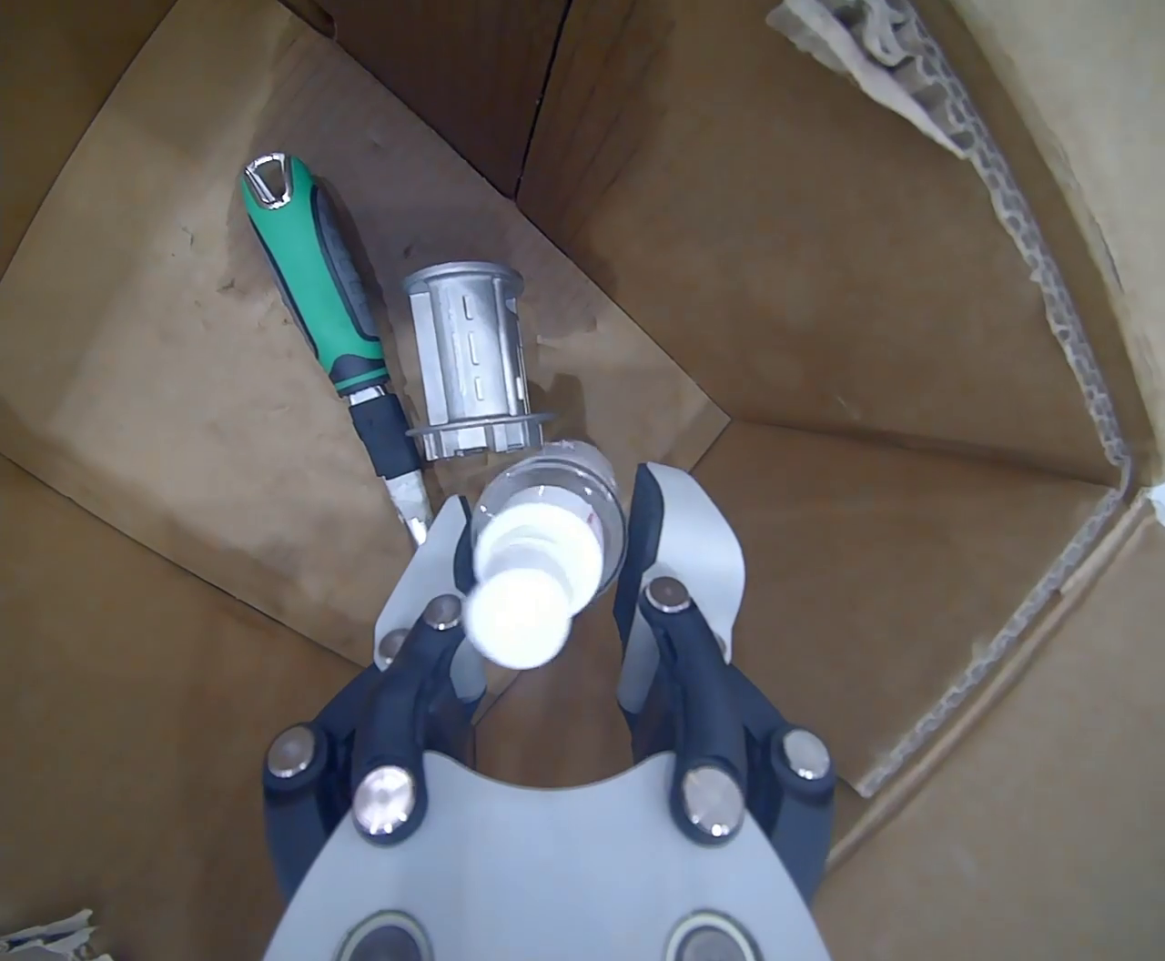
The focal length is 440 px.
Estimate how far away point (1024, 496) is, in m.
0.101
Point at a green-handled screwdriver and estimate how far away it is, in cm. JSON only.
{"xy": [319, 271], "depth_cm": 15.6}
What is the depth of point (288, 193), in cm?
14.7
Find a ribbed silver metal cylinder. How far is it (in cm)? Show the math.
Location: (469, 353)
Edges: (460, 262), (482, 452)
Apparent size = √((482 - 460)² + (452 - 262)²) = 191 px
True size ≈ 6.5 cm
Distance from the camera = focal length × true size / apparent size = 440 × 6.5 / 191 = 15.0 cm
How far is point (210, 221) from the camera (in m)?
0.166
